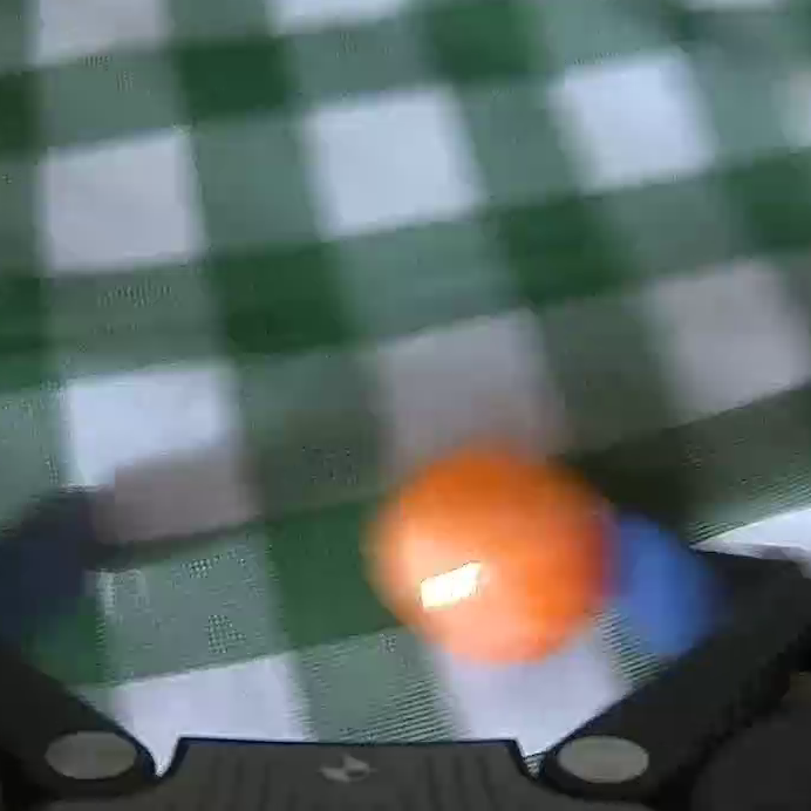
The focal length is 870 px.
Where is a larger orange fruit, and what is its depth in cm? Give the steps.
Position in the image: (491, 553)
Endpoints: (437, 641), (549, 465)
Span in pixels = sqrt((549 - 437)^2 + (641 - 465)^2) = 209 px
True span: about 3.5 cm
Distance = focal length * true span / span in pixels = 870 * 3.5 / 209 = 14.6 cm
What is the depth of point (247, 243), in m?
0.178
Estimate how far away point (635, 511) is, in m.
0.160
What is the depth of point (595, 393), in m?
0.169
